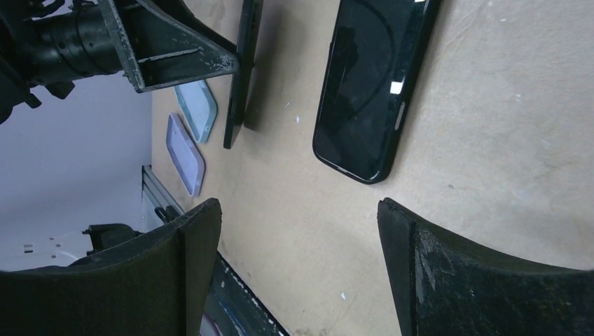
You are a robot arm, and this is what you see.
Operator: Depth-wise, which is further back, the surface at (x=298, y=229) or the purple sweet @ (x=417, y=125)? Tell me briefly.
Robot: There isn't a purple sweet in this view.
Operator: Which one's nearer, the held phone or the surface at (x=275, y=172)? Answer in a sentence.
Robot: Of the held phone and the surface at (x=275, y=172), the camera is closer to the held phone.
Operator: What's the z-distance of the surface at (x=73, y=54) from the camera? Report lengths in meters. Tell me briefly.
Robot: The depth of the surface at (x=73, y=54) is 0.265m.
